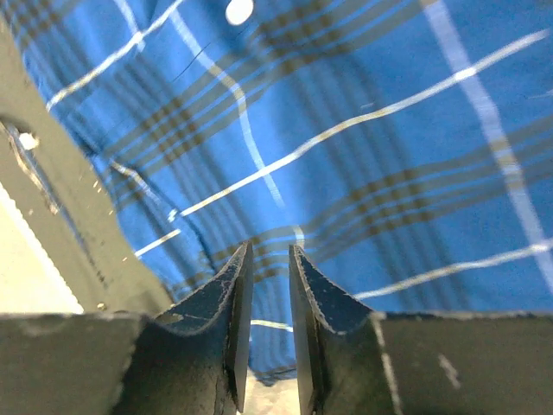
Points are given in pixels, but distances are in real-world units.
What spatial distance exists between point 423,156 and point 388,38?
63 millimetres

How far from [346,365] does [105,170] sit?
25.7 centimetres

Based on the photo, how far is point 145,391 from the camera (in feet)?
0.139

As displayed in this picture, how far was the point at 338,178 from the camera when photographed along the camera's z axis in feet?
0.639

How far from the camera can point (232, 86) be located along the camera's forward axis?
0.649 ft

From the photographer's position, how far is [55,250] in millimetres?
318

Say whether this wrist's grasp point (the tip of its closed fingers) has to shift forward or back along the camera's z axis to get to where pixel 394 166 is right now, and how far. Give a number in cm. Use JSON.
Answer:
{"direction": "forward", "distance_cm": 3.7}

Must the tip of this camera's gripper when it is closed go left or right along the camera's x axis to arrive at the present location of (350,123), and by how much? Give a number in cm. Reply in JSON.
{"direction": "right", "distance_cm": 4.3}

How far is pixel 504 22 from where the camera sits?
150 millimetres

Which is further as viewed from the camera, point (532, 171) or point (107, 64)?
point (107, 64)

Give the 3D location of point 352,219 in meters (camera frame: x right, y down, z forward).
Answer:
(0.046, 0.006, 0.202)

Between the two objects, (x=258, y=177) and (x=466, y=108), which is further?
(x=258, y=177)

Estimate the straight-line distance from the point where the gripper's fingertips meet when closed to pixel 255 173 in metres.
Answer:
0.083

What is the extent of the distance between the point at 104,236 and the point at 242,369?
221 mm

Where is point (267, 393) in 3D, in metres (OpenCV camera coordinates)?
(-0.007, 0.162, 0.295)

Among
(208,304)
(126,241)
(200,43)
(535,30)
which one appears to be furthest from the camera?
(126,241)

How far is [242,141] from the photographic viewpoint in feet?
0.701

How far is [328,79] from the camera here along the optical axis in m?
0.183

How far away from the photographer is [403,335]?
1.39 inches

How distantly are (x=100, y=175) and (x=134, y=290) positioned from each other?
0.354 ft

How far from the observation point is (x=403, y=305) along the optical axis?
0.701 feet

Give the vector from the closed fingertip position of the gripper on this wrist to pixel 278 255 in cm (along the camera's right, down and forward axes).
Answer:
(0.4, 1.2, 8.6)

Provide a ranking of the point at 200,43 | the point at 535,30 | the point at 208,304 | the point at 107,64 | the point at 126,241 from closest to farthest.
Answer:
the point at 208,304, the point at 535,30, the point at 200,43, the point at 107,64, the point at 126,241

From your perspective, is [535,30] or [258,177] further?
[258,177]

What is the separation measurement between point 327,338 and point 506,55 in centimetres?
16.3

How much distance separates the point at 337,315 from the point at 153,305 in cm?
26.5

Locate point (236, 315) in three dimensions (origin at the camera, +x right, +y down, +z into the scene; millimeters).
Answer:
(-12, 33, 105)
